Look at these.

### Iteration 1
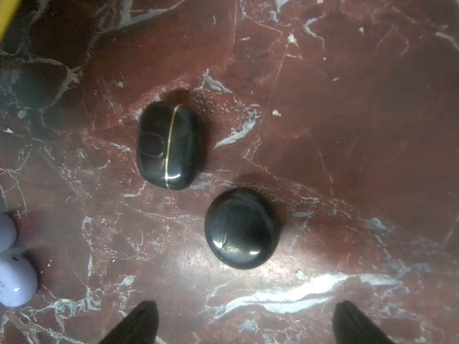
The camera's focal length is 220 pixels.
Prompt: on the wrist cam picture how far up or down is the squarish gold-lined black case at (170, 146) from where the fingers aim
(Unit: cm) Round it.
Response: 5 centimeters up.


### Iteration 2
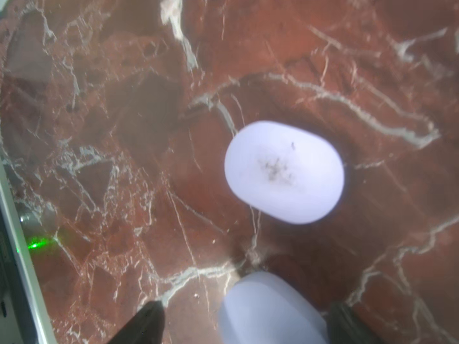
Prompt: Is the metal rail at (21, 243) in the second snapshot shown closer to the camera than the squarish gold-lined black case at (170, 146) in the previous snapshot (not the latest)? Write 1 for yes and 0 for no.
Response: 0


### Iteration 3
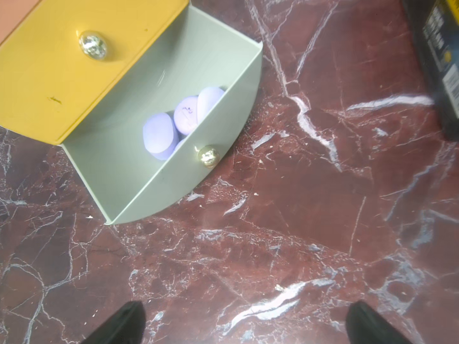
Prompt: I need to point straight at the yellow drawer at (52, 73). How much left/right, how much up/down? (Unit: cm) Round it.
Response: 18 centimeters to the left, 9 centimeters up.

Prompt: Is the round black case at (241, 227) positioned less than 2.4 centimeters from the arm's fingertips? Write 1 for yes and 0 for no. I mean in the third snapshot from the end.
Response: 0

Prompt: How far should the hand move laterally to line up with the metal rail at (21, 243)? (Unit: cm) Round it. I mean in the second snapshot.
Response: 23 centimeters to the left.

